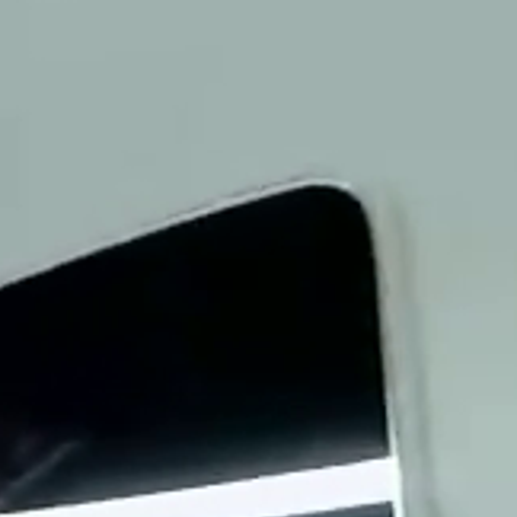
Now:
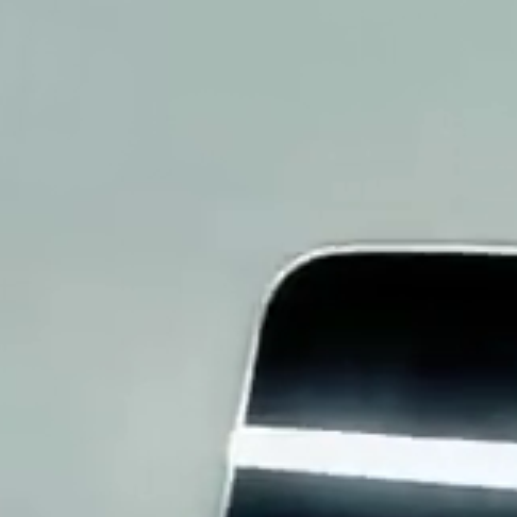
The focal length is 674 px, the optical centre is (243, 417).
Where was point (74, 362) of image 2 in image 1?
out of view
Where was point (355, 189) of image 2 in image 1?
out of view
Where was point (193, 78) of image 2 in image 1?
out of view
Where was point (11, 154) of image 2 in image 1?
out of view
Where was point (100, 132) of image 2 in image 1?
out of view
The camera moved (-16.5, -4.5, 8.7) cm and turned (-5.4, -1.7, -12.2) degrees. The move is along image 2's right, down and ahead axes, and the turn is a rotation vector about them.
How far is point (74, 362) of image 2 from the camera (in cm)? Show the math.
Match in image 1: out of view, so can't triangulate
Estimated depth ≈ 19.2 cm
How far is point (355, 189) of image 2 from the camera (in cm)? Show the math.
Match in image 1: out of view, so can't triangulate
Estimated depth ≈ 16.5 cm
